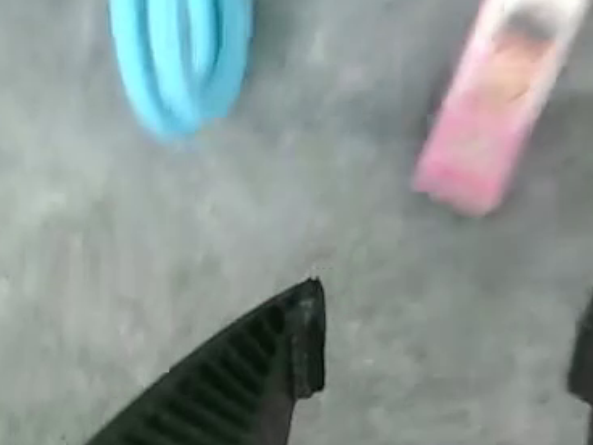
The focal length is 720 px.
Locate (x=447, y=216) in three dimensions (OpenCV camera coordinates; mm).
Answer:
(33, -1, 158)

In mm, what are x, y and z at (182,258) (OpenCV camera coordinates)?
(-25, 8, 168)

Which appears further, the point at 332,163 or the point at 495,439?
the point at 495,439

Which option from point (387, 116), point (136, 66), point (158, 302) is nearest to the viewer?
point (136, 66)

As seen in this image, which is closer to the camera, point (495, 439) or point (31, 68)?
point (31, 68)

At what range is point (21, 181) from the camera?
0.164m

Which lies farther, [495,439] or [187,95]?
[495,439]

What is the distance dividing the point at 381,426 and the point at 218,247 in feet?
0.197

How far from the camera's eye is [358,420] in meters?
0.179

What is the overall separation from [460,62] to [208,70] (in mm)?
50

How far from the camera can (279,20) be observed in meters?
0.146

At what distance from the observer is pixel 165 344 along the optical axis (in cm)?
17.6

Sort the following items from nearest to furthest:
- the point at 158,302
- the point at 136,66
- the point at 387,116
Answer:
1. the point at 136,66
2. the point at 387,116
3. the point at 158,302

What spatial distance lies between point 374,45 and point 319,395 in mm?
85

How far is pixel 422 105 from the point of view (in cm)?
15.0

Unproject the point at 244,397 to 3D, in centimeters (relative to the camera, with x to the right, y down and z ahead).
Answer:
(-0.7, 2.4, 10.5)

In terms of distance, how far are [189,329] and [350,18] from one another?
80mm

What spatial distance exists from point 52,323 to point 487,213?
10.2 cm

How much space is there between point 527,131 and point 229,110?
63 millimetres

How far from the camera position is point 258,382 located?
108 millimetres

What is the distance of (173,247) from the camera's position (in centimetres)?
16.7

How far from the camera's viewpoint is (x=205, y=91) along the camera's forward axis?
0.462 feet

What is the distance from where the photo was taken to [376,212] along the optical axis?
160mm
